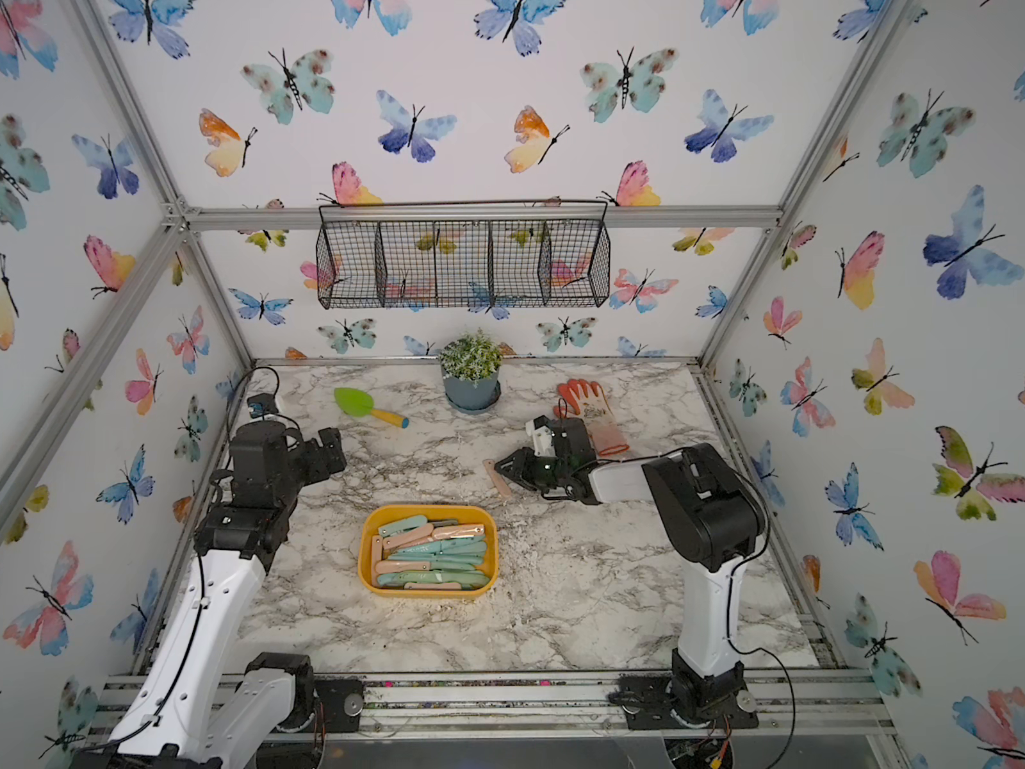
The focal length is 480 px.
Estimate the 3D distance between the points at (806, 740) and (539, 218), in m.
0.984
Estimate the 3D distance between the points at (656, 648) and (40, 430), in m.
0.960
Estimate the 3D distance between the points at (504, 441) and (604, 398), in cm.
26.5
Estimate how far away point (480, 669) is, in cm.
79.1
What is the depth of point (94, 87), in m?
0.759
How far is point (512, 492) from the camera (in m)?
0.991
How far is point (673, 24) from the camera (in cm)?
73.8
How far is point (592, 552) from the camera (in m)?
0.917
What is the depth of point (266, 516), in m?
0.539
